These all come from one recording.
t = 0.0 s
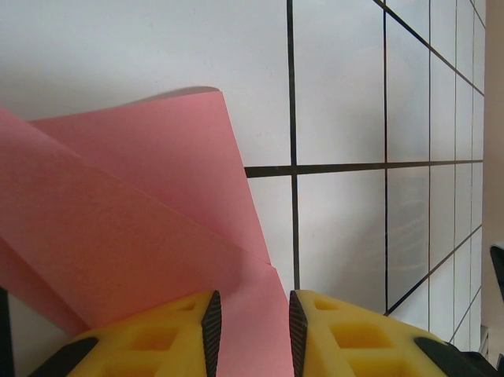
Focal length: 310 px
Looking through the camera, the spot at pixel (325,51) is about 14.6 cm away.
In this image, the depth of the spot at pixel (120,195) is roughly 7.7 cm.
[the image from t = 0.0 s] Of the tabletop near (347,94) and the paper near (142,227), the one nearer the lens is the paper.
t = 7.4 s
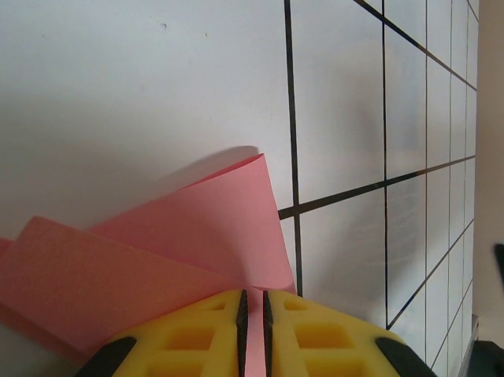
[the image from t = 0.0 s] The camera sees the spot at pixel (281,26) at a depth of 12.3 cm.
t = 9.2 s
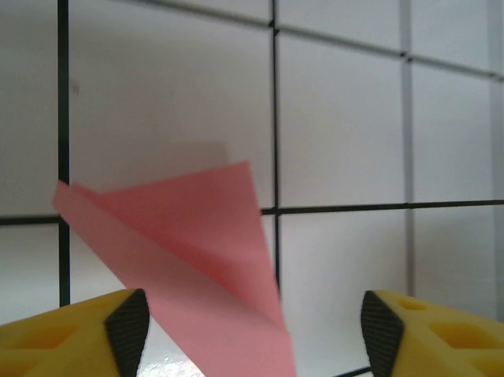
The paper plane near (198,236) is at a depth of 15.1 cm.
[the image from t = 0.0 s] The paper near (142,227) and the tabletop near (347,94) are 12.8 cm apart.
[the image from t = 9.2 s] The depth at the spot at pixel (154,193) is 14.3 cm.
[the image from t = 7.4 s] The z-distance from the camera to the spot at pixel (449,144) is 33.8 cm.
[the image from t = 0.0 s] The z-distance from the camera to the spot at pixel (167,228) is 8.6 cm.
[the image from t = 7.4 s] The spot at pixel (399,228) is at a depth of 22.3 cm.
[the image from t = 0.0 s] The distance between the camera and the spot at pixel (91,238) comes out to 7.2 cm.
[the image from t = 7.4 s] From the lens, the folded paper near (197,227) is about 8.6 cm away.
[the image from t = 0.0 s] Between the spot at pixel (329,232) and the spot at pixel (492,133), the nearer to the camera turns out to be the spot at pixel (329,232).
